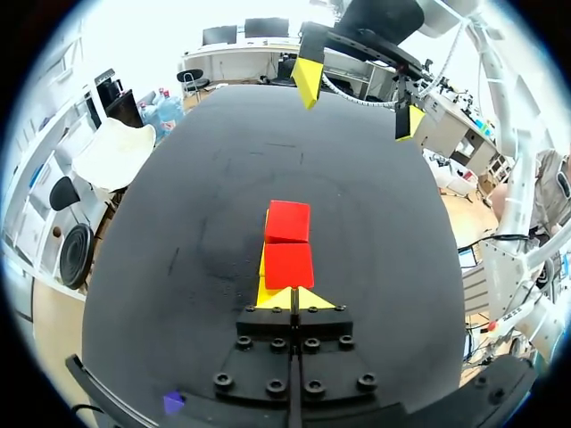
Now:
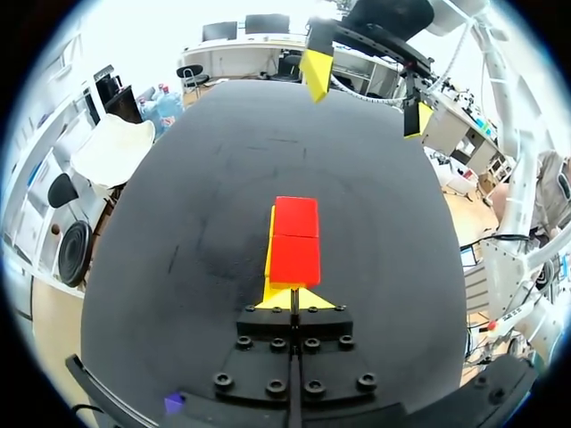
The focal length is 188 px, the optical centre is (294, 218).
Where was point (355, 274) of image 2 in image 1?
[351, 275]
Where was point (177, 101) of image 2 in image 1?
[178, 105]
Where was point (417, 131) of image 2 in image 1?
[407, 134]
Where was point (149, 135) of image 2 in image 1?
[150, 139]
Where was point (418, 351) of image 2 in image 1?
[416, 352]
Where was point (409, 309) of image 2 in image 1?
[407, 310]
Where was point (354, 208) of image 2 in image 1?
[351, 210]
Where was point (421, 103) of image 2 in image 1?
[412, 106]
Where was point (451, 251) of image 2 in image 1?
[450, 252]
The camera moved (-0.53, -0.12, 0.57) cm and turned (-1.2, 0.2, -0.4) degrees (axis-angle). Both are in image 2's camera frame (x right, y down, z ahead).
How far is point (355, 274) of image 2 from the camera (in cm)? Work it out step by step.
In image 1: (351, 275)
Lens distortion: small
Without the rotation = (351, 275) rotated by (1.2, -0.2, 0.4) degrees = (350, 271)
Shift in x = 350 - 355 = -5 px, too small to triangulate
Depth by eye ≈ 23.2 cm
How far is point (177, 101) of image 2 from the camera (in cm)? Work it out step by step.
In image 1: (178, 105)
Lens distortion: too large to triangulate
Depth by eye ≈ 133.4 cm
